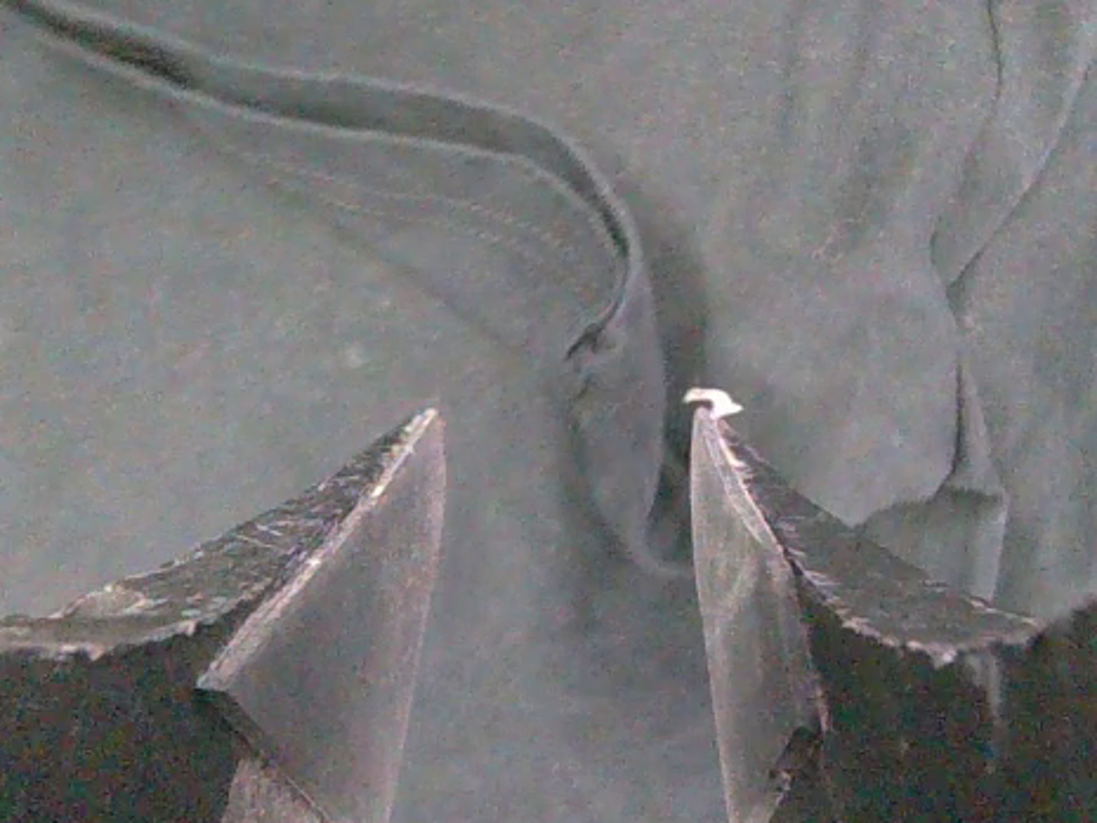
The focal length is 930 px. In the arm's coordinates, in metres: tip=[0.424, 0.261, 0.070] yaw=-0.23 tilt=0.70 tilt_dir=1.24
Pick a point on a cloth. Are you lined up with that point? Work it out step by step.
Cloth: at (281, 102)
Spot straight below the gripper: (554, 365)
Gap right in the picture ≈ -0.051 m
Gap up in the picture ≈ 0.054 m
Picture right, in the arm's axes = (cos(yaw), sin(yaw)) = (cos(-0.23), sin(-0.23)) = (0.974, -0.228)
Picture up, in the arm's axes = (-sin(yaw), cos(yaw)) = (0.228, 0.974)
Move = gap right × picture right + gap up × picture up = -0.051 × (0.974, -0.228) + 0.054 × (0.228, 0.974) = (-0.037, 0.064) m
Target = tip + move = (0.424, 0.261) + (-0.037, 0.064) = (0.387, 0.325) m
Distance to move = √((-0.037)² + 0.064²) = 0.074 m
Lined up (within 0.02 m)? 0.074 ≥ 0.02, so no
